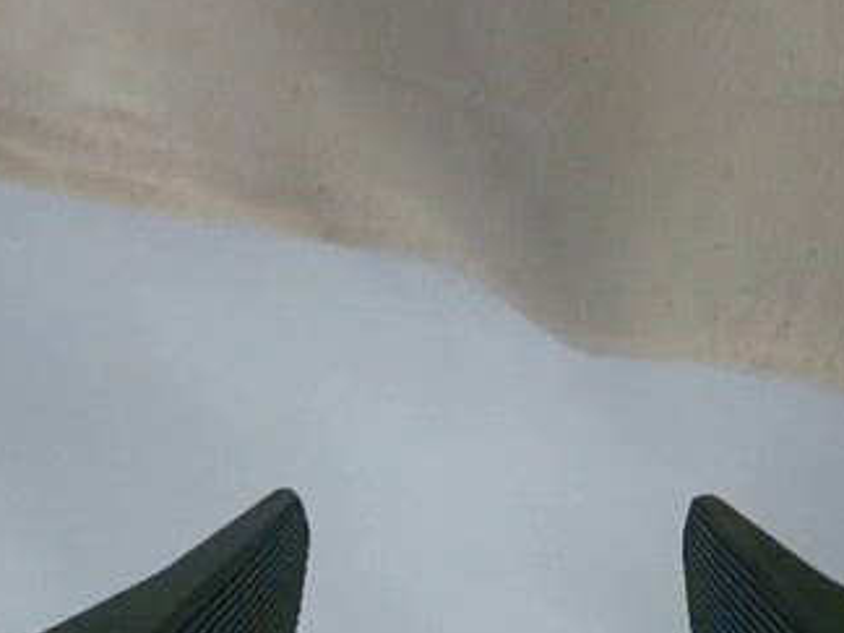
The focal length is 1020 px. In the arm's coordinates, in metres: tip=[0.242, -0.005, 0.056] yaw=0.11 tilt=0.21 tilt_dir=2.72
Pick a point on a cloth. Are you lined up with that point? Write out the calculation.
Cloth: at (748, 50)
Going straight down, the gripper lands at: (543, 311)
Offset right in the picture ~ 0.028 m
Offset up in the picture ~ 0.052 m
Picture right, in the arm's axes = (cos(yaw), sin(yaw)) = (cos(0.11), sin(0.11)) = (0.994, 0.110)
Picture up, in the arm's axes = (-sin(yaw), cos(yaw)) = (-0.110, 0.994)
Move = offset right * picture right + offset up * picture up = 0.028 * (0.994, 0.110) + 0.052 * (-0.110, 0.994) = (0.022, 0.055) m
Target = tip + move = (0.242, -0.005) + (0.022, 0.055) = (0.264, 0.050) m
Distance to move = sqrt(0.022**2 + 0.055**2) = 0.059 m
Lined up (within 0.02 m)? 0.059 >= 0.02, so no
